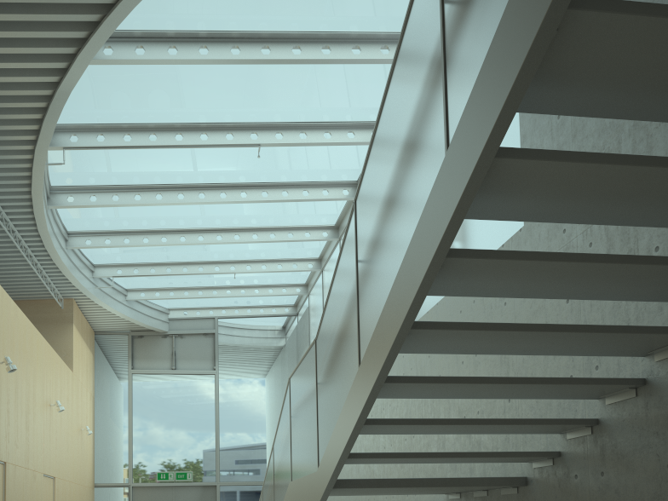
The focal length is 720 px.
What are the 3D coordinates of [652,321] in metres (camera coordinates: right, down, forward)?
(1.72, 0.39, 4.05)

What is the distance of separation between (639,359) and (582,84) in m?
2.15

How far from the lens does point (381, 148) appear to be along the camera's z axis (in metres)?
3.84

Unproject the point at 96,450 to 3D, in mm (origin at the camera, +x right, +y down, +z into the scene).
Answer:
(-5374, 4364, 15681)

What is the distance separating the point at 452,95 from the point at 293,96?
6.29m

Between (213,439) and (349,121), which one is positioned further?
(213,439)

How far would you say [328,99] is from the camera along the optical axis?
29.9ft

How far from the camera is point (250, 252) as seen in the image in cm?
1384

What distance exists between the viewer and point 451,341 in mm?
3590

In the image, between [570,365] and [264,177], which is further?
[264,177]

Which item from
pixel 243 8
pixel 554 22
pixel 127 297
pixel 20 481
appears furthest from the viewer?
pixel 127 297

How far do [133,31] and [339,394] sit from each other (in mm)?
4560

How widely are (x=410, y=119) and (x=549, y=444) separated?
2.71 m

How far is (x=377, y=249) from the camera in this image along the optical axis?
12.5ft

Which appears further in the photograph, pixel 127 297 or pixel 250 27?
pixel 127 297

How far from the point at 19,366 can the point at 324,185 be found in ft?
16.5

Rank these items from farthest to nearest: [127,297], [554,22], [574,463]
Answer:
[127,297]
[574,463]
[554,22]

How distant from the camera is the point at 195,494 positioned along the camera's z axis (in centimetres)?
1577

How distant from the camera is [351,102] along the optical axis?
30.3 feet

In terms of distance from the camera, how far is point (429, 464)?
24.2ft

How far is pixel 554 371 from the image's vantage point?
503 centimetres

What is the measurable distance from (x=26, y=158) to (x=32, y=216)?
1.60 meters

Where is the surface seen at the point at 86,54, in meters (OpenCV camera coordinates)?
(-2.13, -1.60, 6.85)
